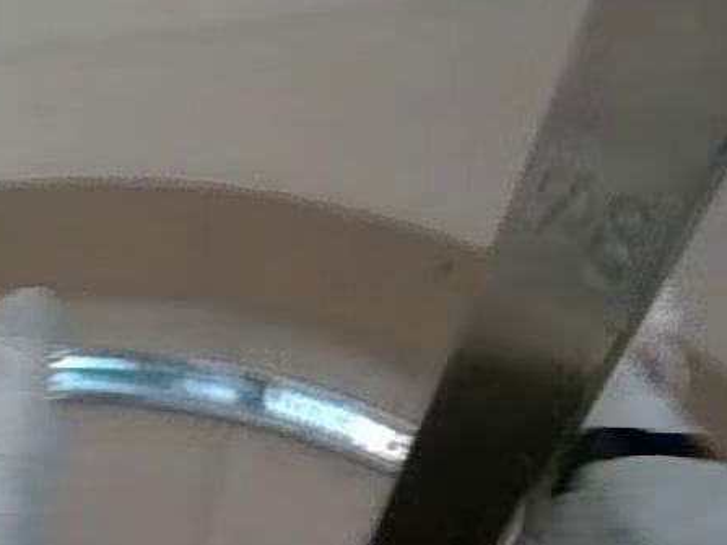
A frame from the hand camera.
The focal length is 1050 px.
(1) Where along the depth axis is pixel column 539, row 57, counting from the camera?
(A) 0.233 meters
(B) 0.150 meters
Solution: (A) 0.233 meters
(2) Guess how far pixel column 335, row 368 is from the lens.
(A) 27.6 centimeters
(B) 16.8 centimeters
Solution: (B) 16.8 centimeters
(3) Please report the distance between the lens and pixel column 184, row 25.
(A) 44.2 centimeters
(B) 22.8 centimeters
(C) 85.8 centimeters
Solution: (B) 22.8 centimeters
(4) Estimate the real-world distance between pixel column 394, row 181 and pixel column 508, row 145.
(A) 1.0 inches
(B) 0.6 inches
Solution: (A) 1.0 inches
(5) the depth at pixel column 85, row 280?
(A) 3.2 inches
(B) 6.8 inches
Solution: (B) 6.8 inches
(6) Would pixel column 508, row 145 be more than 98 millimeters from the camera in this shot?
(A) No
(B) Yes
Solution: (B) Yes
